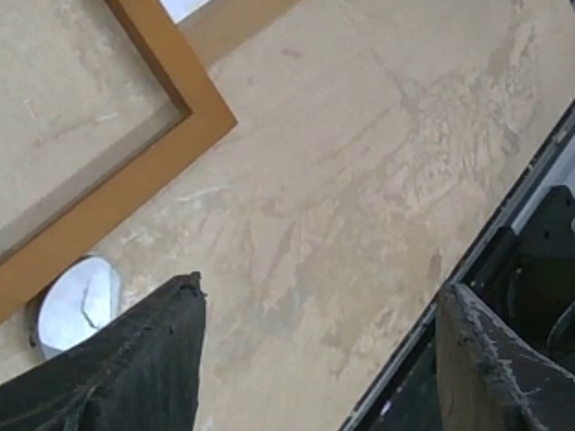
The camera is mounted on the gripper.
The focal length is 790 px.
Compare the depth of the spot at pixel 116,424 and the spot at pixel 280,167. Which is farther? When the spot at pixel 116,424 and the spot at pixel 280,167 are compared by camera distance, the farther is the spot at pixel 280,167.
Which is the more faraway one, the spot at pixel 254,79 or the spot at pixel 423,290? Given the spot at pixel 254,79 and the spot at pixel 423,290, the farther one from the lens is the spot at pixel 423,290.
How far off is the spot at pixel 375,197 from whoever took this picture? The range from the camera to the spot at pixel 375,197 is 0.500 metres.
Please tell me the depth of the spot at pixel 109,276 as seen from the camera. In this image, the depth of the spot at pixel 109,276 is roughly 0.381 metres.
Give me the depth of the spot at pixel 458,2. The spot at pixel 458,2 lies at roughly 0.557 metres from the camera.
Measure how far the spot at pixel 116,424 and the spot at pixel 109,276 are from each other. As the crow flies, the spot at pixel 116,424 to the spot at pixel 109,276 is 0.294 metres.
